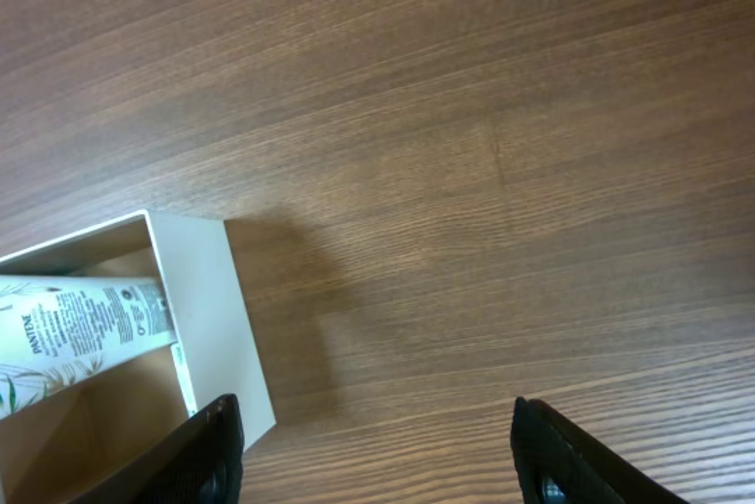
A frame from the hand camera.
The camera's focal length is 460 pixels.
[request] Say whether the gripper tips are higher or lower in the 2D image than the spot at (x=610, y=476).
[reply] In the 2D image, the gripper tips appear higher than the spot at (x=610, y=476).
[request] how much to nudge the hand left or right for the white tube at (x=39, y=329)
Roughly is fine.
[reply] Maybe 7 inches left.
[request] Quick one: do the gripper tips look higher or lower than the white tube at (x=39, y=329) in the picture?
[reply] In the picture, the gripper tips appear lower than the white tube at (x=39, y=329).
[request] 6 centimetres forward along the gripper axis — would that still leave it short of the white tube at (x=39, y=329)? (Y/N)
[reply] Y
